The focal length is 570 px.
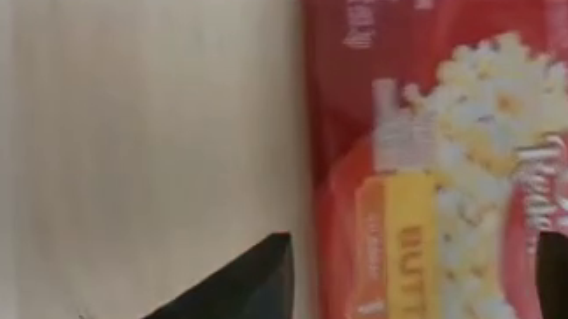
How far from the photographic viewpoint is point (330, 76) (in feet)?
0.38

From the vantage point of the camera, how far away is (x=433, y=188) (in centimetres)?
12.6

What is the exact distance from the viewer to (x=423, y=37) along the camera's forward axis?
0.12 meters

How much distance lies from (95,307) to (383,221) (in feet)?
0.20

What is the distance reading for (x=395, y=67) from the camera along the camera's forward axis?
11.9 centimetres

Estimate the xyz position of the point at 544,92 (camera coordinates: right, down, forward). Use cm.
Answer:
(6.5, -1.7, 13.3)

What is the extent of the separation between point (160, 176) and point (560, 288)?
0.245 ft

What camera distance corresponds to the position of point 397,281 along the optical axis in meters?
0.13

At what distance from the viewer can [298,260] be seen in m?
0.13

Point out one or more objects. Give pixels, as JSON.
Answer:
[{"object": "lone bag", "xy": [486, 188]}]

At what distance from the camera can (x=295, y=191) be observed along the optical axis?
0.12 m

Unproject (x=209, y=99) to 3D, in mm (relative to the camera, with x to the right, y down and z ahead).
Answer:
(-14, -12, 112)

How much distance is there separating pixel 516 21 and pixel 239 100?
6.8 cm

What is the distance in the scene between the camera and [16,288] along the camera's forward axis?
0.351 feet
